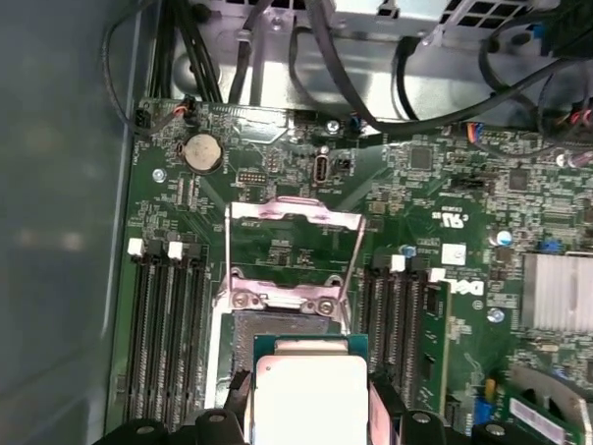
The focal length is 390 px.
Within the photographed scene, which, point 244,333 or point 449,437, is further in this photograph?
point 244,333

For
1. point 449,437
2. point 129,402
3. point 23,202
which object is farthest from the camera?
point 129,402

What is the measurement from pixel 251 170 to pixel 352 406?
0.13 metres

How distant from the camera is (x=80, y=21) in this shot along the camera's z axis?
15.7 cm

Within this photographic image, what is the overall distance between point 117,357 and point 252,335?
0.07 m

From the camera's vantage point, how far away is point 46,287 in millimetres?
147

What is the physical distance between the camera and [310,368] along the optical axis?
0.15 metres

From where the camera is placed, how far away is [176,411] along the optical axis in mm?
208

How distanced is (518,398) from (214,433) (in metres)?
0.16

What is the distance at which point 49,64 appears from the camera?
0.453ft

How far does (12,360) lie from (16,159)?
68 millimetres

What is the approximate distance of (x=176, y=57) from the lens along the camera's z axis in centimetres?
23.7

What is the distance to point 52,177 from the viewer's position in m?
0.15

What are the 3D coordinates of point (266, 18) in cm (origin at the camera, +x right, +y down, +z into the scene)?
(-1.8, -12.5, 23.7)

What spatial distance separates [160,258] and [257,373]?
0.288 ft

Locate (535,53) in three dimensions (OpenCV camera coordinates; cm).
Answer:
(15.2, -10.7, 24.8)

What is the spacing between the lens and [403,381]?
0.21 meters

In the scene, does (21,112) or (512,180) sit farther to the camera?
(512,180)

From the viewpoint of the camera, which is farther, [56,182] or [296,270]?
[296,270]

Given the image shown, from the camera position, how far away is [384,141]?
0.736ft

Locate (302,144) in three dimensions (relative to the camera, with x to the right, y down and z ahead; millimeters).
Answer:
(4, -44, 222)

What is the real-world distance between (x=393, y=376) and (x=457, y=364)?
3.8 cm

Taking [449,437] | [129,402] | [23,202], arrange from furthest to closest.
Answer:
[129,402]
[23,202]
[449,437]
